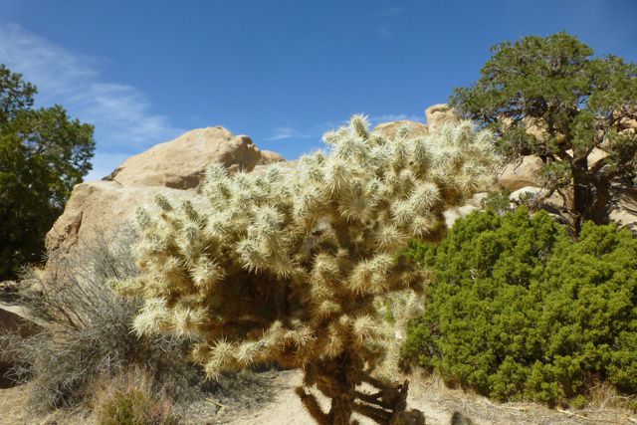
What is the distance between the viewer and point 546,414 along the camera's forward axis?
5.39 metres

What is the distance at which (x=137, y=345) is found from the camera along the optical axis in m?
6.02

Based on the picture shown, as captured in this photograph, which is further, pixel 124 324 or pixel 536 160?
pixel 536 160

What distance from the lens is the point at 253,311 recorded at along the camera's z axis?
2.73 metres

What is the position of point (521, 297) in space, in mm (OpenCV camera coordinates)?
(2483, 1037, 5766)

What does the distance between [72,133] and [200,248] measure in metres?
23.8

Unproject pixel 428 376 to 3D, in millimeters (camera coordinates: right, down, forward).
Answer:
(1597, 2385, 6832)

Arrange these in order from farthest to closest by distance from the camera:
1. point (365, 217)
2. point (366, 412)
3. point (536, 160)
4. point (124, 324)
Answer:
1. point (536, 160)
2. point (124, 324)
3. point (366, 412)
4. point (365, 217)

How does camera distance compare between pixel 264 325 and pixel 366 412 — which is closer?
pixel 264 325

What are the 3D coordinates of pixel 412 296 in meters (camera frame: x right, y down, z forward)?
(1.02, 0.90, 5.08)

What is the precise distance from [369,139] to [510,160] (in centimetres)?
1235

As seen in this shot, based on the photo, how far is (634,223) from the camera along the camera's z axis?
43.2ft

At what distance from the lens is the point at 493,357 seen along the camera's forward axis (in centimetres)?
587

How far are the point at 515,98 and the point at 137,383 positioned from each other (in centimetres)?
1344

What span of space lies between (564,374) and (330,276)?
427 centimetres

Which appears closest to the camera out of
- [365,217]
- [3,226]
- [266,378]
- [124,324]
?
[365,217]

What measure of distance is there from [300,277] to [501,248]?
174 inches

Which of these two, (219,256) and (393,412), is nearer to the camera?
(219,256)

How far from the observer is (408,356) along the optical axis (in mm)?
6910

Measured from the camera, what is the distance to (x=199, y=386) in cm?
634

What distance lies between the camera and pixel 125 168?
13.9 m

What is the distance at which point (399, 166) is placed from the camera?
2.68 metres

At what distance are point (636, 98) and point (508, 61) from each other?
4.13 meters
